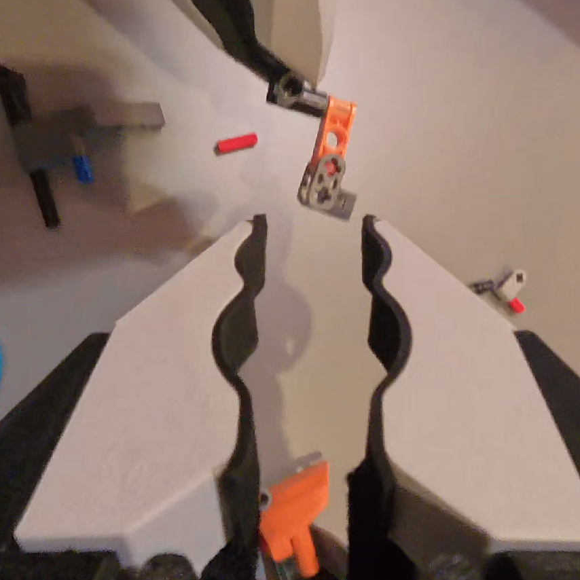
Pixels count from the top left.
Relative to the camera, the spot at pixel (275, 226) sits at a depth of 219mm.
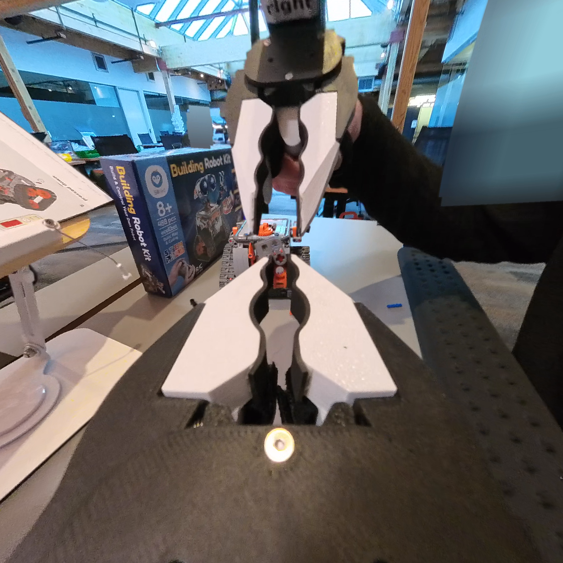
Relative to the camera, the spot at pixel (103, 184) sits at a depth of 3599mm.
